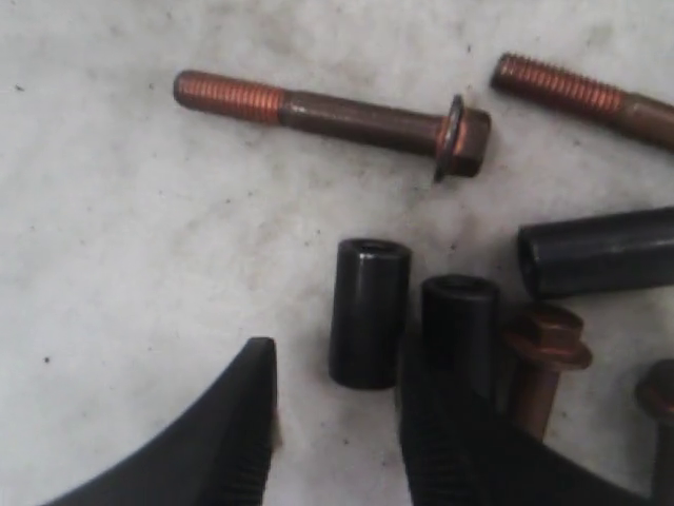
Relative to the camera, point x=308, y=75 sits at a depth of 125 mm.
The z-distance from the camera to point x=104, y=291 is 140 mm.
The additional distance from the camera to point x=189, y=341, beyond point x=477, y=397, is 51 mm.
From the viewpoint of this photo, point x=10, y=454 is 152 mm away.
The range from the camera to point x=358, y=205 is 129 mm.
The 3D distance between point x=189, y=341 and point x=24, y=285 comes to 48 mm.
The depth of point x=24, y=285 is 142 mm.
